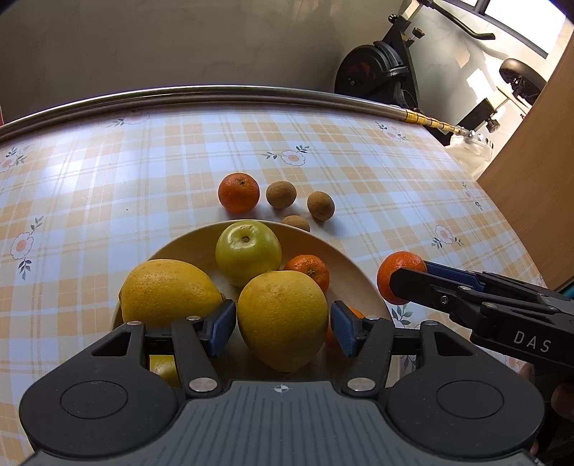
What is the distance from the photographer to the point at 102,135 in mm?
272

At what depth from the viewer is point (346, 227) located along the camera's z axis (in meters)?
0.27

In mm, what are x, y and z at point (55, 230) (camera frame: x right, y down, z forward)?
(-213, -11, 185)

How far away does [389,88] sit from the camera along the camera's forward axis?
0.98 metres

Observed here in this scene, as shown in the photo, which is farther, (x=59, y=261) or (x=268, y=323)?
(x=59, y=261)

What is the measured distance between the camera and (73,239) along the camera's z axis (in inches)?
7.36

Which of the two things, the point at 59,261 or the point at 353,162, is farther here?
the point at 353,162

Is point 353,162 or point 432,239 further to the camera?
point 353,162

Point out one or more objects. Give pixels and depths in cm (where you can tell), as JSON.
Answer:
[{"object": "wooden panel", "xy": [534, 179]}, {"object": "checked yellow tablecloth", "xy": [107, 186], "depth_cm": 22.9}, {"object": "cream plate", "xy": [352, 268], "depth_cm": 20.9}, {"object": "tangerine", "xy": [386, 276], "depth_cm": 16.5}, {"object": "exercise bike", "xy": [380, 68], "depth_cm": 98.2}, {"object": "green apple", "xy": [248, 251], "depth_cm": 17.3}]

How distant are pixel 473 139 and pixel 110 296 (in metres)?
0.88

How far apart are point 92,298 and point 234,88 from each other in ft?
1.15

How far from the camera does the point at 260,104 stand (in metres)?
0.39

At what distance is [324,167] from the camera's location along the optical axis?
32.1 centimetres

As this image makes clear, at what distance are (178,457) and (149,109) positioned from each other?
412 millimetres

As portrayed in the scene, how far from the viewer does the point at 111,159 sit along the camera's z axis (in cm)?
25.1

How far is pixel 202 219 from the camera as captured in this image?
0.23m

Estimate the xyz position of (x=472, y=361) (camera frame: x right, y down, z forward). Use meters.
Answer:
(0.056, 0.035, 0.059)

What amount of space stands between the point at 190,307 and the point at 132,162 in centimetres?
20.5
